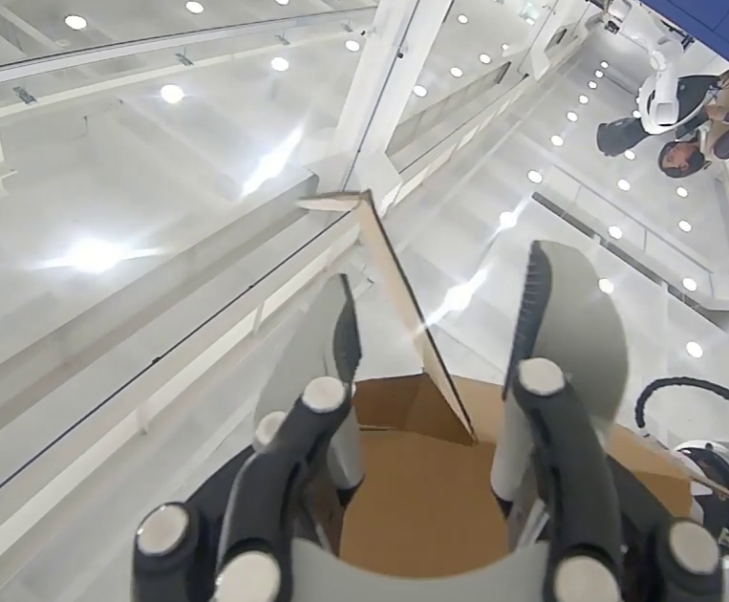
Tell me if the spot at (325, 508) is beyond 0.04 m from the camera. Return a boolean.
true
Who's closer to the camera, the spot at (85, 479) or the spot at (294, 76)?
the spot at (85, 479)
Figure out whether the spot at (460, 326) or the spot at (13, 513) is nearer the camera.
the spot at (13, 513)
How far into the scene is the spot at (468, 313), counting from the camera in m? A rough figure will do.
4.9 m
